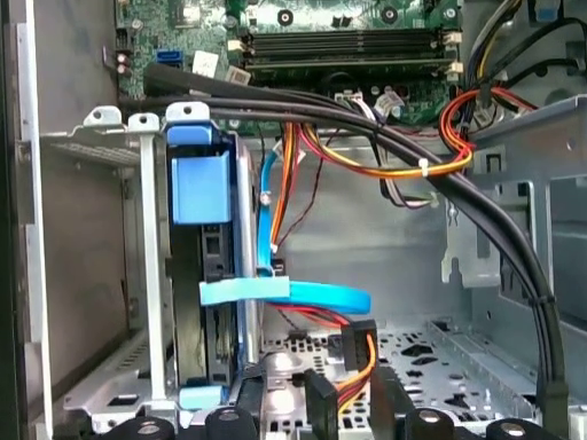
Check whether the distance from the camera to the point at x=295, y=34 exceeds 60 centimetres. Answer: nope
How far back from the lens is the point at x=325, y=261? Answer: 34.0 centimetres
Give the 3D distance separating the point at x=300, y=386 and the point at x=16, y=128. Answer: 16.7 centimetres
